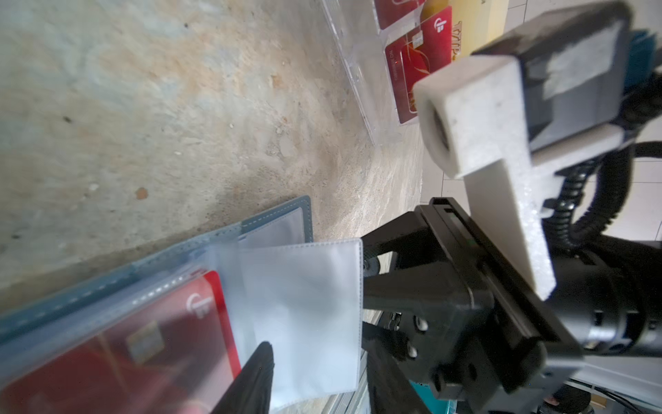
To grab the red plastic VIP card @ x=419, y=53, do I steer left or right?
Right

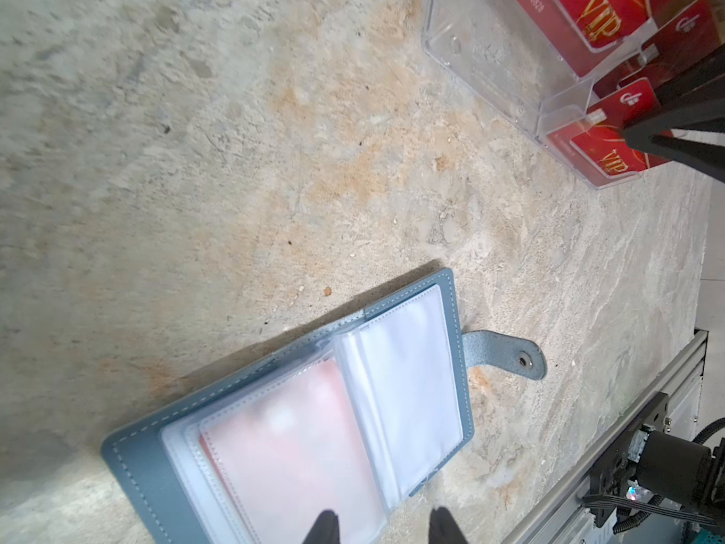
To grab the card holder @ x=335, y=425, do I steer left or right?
Left

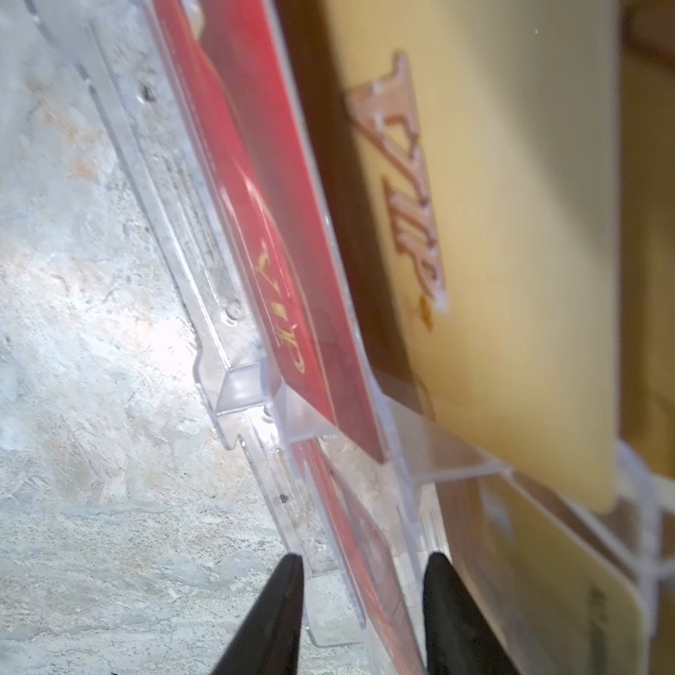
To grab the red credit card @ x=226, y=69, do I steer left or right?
Left

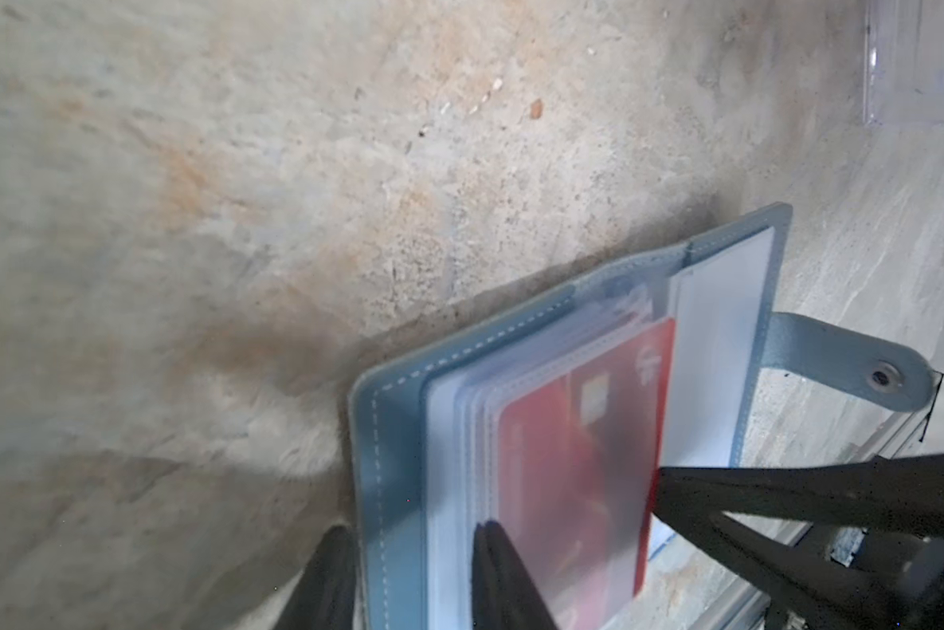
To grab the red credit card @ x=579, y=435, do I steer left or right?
Right

